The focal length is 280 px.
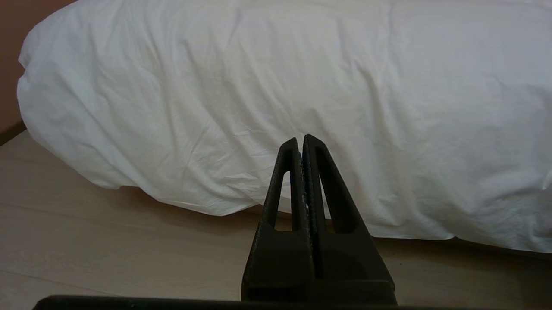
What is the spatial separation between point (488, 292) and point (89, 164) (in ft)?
3.438

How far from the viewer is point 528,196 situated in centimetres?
49.1

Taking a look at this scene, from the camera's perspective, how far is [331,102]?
485 mm

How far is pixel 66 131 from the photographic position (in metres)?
0.623

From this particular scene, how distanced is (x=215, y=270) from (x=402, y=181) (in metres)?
0.548

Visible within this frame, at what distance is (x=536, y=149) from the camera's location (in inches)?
17.56

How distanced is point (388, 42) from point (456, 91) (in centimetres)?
14.1

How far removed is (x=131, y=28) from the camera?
56.4 cm

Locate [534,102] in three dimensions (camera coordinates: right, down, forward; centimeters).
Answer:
(39.9, -8.7, 43.4)

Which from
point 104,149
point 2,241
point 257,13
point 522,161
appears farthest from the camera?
point 2,241

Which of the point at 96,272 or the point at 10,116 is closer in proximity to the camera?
the point at 96,272

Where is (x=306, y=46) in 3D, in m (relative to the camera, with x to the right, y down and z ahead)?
(0.052, -0.203, 0.506)

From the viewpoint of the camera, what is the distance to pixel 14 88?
1197mm

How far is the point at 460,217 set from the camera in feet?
1.694

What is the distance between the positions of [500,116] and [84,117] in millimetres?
782

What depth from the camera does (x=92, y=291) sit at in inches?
28.35

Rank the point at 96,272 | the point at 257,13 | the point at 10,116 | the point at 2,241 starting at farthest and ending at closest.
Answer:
1. the point at 10,116
2. the point at 2,241
3. the point at 96,272
4. the point at 257,13

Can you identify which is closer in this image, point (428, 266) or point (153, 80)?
point (153, 80)

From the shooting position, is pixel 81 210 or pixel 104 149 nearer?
pixel 104 149

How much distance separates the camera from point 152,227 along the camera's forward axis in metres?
0.875

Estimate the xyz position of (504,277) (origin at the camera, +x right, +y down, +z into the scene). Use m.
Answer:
(0.608, 0.318, 0.749)

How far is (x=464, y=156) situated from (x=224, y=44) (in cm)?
46.9

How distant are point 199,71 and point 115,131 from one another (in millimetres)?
229
